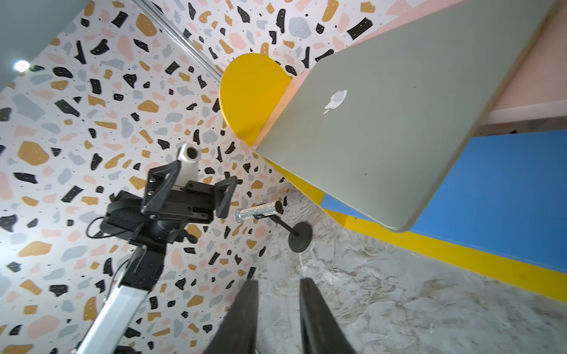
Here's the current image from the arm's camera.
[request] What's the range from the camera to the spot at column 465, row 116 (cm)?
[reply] 12.9 centimetres
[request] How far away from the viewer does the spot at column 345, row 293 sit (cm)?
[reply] 54.2 centimetres
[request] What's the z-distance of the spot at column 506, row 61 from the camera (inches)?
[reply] 5.1 inches
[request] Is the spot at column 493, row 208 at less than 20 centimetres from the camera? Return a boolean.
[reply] false
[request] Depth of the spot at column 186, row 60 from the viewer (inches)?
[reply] 29.6 inches
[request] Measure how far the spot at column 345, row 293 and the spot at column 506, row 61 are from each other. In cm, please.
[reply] 55.6 centimetres
